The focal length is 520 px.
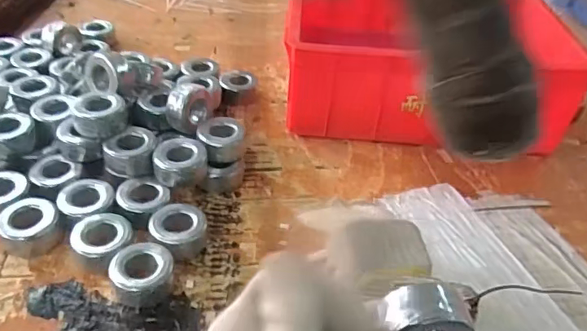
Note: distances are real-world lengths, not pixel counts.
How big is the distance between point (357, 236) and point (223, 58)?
1.913 ft

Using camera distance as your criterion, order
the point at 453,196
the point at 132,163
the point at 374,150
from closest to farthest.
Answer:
the point at 132,163, the point at 453,196, the point at 374,150

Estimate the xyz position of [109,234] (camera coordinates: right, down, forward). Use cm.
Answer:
(-19.9, 7.4, 55.6)

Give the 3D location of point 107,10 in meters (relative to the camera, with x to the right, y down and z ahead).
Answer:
(-0.395, -0.329, 1.089)

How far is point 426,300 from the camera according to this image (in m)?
0.353

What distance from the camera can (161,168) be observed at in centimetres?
60.6

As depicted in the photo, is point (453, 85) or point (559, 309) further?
point (559, 309)

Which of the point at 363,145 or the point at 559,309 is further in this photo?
the point at 363,145

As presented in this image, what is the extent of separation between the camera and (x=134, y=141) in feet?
2.124

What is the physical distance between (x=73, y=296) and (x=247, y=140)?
1.085 ft

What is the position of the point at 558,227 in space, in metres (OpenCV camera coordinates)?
(0.334, 0.077, 0.674)

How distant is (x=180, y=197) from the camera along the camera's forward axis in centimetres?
64.2

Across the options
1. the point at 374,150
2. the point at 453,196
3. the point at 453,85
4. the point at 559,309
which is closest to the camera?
the point at 453,85

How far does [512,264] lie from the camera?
1.991 feet

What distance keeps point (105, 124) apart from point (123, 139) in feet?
0.092

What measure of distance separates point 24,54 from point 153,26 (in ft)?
0.929

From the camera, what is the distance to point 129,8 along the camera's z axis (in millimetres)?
1106

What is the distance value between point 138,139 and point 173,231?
0.148 meters

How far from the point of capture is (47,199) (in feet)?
1.932

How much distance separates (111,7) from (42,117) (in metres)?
0.520

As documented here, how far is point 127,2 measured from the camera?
3.708ft

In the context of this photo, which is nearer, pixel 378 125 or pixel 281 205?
pixel 281 205

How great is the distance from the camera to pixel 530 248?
63.1 cm
